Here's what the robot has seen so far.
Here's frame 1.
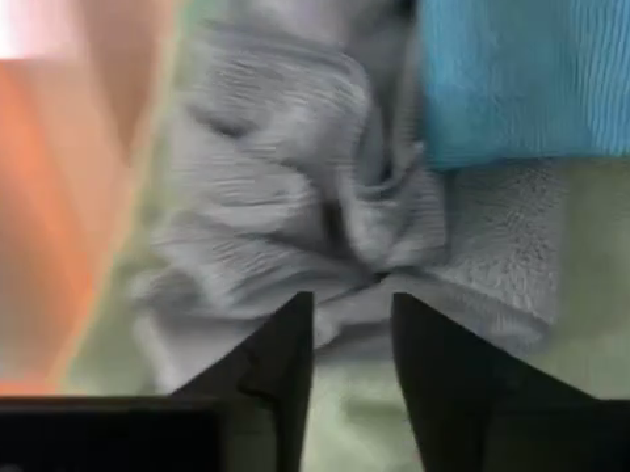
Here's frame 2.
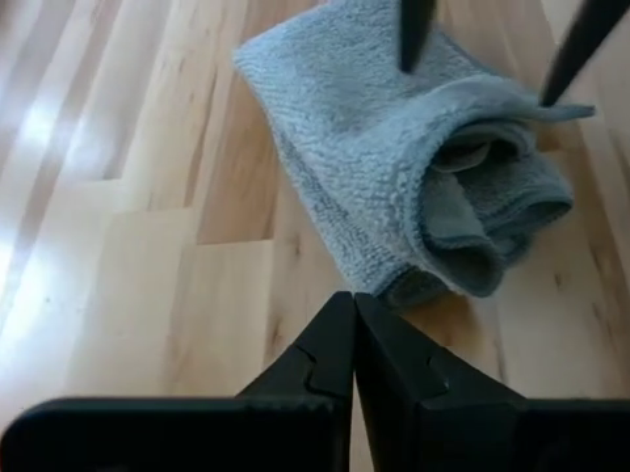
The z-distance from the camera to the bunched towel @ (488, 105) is 130mm.
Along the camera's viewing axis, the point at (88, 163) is 239mm out.
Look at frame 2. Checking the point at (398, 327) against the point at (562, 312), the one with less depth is the point at (398, 327).
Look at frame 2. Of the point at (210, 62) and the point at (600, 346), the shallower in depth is the point at (600, 346).
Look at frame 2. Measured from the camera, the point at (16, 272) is 216mm away.
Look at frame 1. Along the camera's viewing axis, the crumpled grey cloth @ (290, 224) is 143mm out.
